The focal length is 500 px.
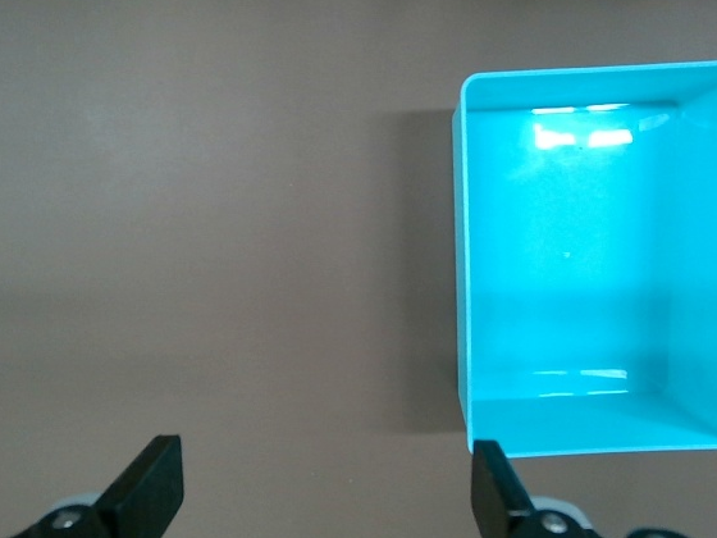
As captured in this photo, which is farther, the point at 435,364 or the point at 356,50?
the point at 435,364

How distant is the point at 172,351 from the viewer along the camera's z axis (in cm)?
52.0

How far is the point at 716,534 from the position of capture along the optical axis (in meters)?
0.535

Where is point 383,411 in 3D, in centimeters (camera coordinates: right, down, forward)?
(2.7, 15.2, 52.5)

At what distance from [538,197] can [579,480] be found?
0.310m

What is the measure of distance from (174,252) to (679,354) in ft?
1.704

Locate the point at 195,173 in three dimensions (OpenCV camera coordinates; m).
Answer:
(-0.162, -0.095, 0.494)

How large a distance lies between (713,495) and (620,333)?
0.214 m

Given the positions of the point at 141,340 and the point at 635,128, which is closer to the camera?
the point at 635,128

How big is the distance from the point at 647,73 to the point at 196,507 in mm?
603

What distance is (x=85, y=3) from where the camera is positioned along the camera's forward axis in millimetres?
473

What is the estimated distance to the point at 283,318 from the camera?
1.682ft

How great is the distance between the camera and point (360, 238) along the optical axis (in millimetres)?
500

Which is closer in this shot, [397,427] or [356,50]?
[356,50]

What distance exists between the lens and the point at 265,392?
1.721 feet

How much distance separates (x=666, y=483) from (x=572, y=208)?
32.0cm

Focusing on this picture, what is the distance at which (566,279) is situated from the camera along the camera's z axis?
501 mm

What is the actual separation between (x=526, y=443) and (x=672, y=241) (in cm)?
24.9

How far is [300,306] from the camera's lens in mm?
511

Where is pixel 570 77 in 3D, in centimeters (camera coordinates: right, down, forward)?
(16.7, -15.1, 38.6)

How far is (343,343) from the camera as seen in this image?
515 mm
